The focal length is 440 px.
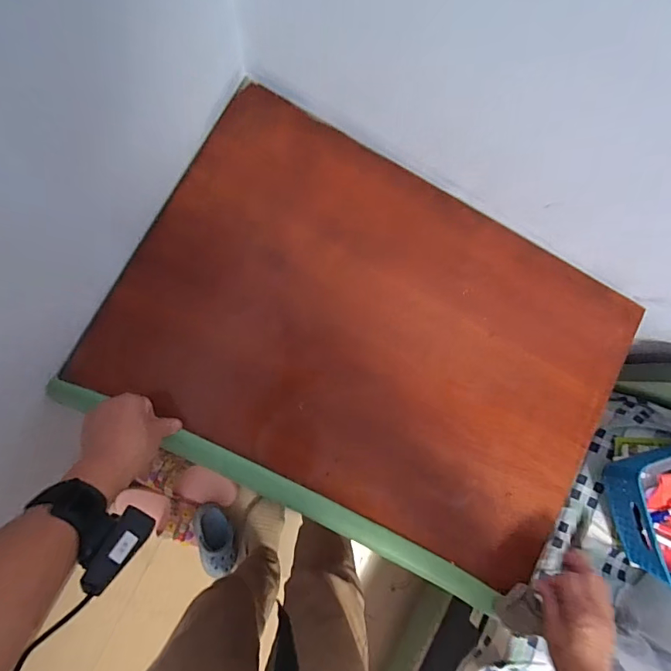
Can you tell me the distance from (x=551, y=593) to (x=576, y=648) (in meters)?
0.06

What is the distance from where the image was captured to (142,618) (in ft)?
3.61

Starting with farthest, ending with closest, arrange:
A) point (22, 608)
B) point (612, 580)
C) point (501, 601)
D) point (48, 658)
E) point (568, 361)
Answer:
1. point (48, 658)
2. point (612, 580)
3. point (568, 361)
4. point (501, 601)
5. point (22, 608)

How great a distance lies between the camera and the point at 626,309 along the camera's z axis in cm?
59.9

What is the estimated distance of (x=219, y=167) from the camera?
55.9 centimetres

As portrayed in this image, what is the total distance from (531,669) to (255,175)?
2.850ft

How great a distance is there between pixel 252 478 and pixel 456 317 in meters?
0.33

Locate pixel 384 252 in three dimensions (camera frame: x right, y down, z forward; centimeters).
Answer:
(6.4, -10.7, 56.6)

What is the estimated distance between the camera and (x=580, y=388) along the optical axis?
1.902ft

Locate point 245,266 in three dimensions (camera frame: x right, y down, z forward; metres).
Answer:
(-0.113, -0.087, 0.558)

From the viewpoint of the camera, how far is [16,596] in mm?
298

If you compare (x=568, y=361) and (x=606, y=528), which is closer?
(x=568, y=361)

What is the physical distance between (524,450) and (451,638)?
1.896ft

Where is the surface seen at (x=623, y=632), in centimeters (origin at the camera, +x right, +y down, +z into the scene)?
(46.1, 47.4, 67.0)

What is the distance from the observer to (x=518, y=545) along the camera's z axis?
1.797 feet

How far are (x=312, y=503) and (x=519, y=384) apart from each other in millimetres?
312

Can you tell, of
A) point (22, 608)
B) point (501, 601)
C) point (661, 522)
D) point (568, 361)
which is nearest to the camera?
point (22, 608)

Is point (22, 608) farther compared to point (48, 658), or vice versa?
point (48, 658)

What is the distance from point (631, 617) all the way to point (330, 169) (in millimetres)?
831

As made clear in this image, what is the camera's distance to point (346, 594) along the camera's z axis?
2.242 ft

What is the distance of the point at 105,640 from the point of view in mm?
1044

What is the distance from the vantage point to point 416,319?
569 mm

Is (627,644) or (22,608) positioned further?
(627,644)
